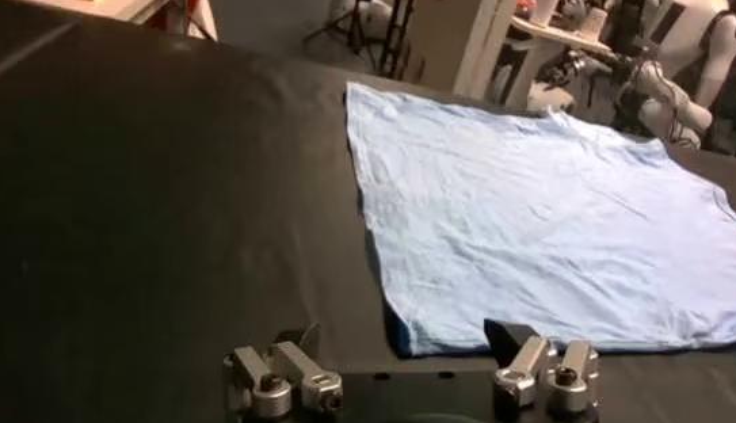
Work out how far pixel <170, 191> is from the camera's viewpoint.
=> 361 mm
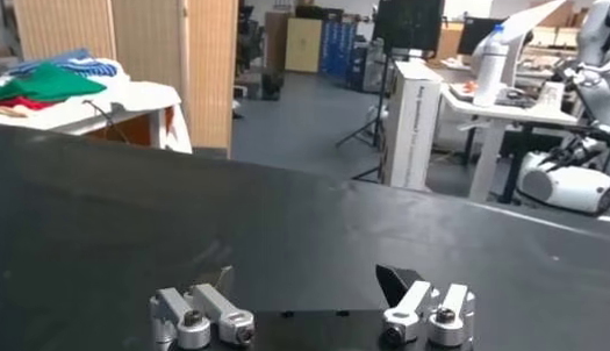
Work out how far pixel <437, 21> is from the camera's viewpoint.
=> 1911 mm
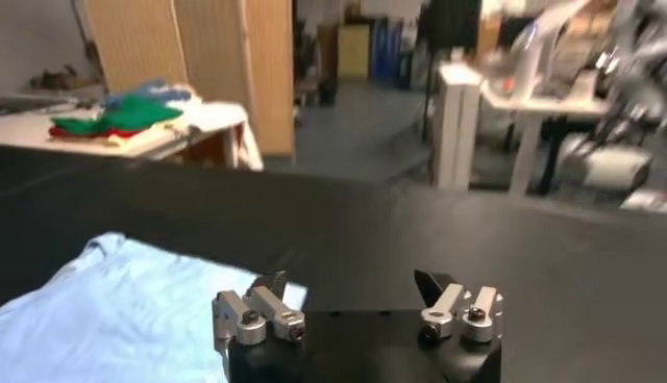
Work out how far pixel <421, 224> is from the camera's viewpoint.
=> 411 mm
